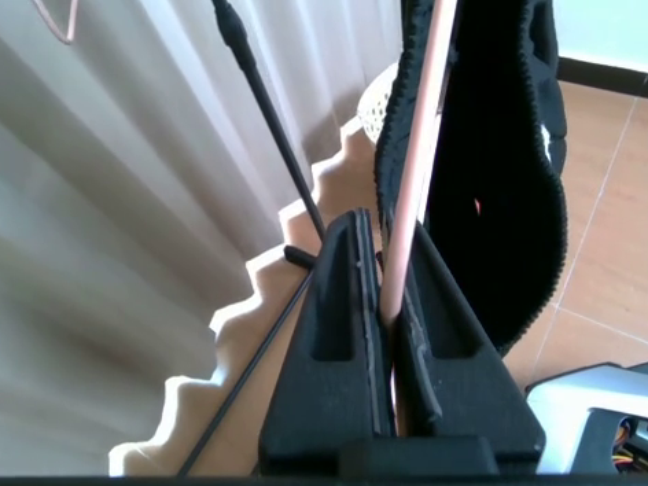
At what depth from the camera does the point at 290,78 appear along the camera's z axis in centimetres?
118.7

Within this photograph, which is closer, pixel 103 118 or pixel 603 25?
pixel 103 118

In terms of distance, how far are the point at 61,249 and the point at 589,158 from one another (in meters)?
1.405

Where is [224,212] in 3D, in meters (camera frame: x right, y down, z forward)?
(-0.260, -0.081, 1.187)

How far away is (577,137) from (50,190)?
142.0 cm

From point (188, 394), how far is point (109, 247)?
1.774ft

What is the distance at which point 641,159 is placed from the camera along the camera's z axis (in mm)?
1271

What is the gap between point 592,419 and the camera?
0.754 m

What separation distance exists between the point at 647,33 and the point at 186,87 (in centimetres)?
129.3

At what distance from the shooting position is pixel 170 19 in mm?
816

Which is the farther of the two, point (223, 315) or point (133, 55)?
point (223, 315)

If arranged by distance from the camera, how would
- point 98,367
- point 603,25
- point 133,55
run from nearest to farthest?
point 133,55 → point 98,367 → point 603,25

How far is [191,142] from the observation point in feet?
3.268

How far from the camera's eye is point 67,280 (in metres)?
0.858

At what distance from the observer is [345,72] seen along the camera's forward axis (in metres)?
1.390

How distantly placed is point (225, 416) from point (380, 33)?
4.207 ft

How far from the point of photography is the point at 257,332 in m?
1.318

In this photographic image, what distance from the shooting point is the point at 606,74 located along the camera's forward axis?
55.30 inches

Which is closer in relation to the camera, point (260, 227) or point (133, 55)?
point (133, 55)

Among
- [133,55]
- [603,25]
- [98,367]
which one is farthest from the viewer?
[603,25]

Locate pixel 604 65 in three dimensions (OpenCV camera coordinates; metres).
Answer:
(0.899, -0.570, 1.393)

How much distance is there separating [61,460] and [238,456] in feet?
1.290

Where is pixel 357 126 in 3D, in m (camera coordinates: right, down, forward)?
(0.121, -0.413, 1.597)
